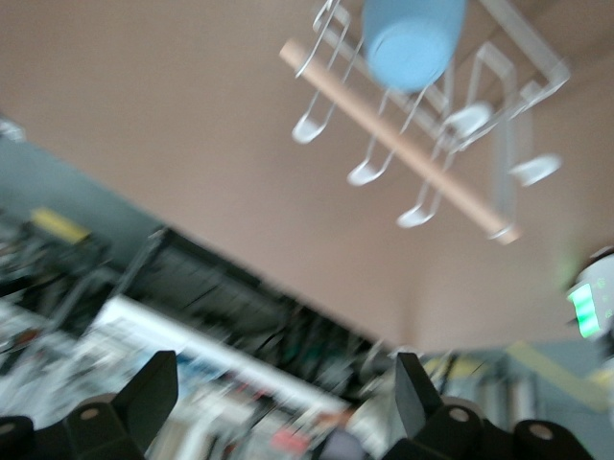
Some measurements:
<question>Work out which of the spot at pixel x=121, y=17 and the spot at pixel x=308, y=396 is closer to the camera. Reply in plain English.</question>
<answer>The spot at pixel x=121, y=17, it seems.</answer>
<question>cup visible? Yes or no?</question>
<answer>Yes</answer>
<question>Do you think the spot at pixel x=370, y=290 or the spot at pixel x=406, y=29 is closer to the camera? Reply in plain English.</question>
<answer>That would be the spot at pixel x=406, y=29.</answer>
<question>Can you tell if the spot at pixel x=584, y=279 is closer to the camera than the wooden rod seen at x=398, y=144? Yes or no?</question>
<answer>No</answer>
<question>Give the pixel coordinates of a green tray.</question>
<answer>No green tray in view, so I can't say.</answer>
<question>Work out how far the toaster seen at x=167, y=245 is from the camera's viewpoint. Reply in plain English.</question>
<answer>I don't see any toaster in this image.</answer>
